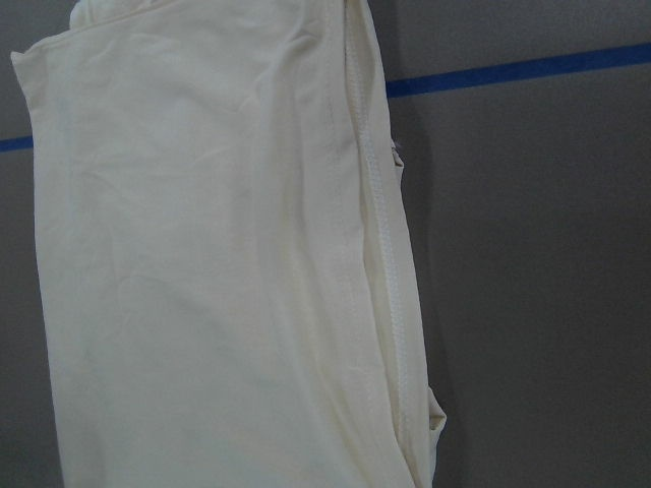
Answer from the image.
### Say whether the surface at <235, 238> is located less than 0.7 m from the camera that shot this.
yes

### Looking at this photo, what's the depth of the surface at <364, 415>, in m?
around 0.288 m

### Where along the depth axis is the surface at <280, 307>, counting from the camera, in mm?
around 307 mm

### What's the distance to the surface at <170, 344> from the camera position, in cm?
around 34.0 cm

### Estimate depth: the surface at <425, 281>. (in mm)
around 280 mm

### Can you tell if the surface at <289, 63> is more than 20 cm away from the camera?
yes

